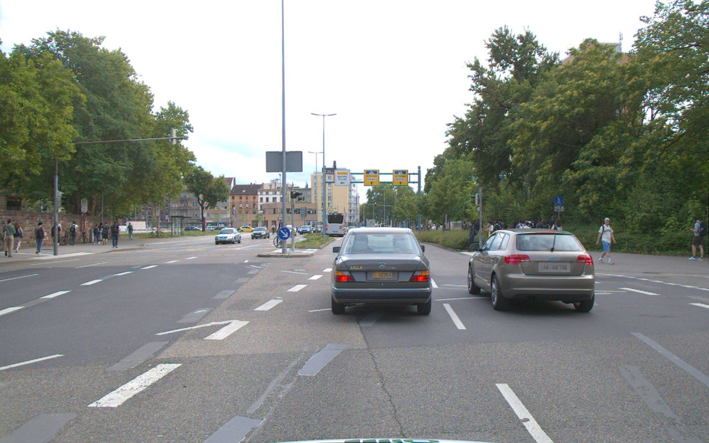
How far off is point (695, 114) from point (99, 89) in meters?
43.5

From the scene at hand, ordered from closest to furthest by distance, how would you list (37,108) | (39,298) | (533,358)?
1. (533,358)
2. (39,298)
3. (37,108)

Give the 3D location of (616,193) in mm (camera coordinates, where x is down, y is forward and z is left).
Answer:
(-1271, 32868, -14115)

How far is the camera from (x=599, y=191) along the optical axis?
110ft

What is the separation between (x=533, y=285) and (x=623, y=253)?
2125 cm

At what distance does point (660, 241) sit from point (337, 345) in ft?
82.6

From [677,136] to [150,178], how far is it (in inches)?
1740

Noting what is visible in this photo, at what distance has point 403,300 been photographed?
346 inches

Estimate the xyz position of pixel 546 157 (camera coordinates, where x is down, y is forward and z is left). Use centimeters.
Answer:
(-366, 3812, -1190)

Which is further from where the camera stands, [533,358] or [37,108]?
[37,108]

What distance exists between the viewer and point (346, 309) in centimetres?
1064

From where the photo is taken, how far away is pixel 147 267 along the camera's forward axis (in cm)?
2125

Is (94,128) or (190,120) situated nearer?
(94,128)

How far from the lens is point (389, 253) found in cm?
1076

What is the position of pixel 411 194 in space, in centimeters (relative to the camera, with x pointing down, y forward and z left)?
(-278, 7401, -635)

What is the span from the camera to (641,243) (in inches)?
1124

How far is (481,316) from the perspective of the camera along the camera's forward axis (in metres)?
9.93

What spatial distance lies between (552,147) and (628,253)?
50.6 feet

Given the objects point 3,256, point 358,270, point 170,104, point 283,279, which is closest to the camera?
point 358,270

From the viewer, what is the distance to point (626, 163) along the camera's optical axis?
3248cm

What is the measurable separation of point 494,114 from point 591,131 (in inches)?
572

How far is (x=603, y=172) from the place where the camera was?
33.1 m

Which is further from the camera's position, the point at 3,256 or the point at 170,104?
the point at 170,104
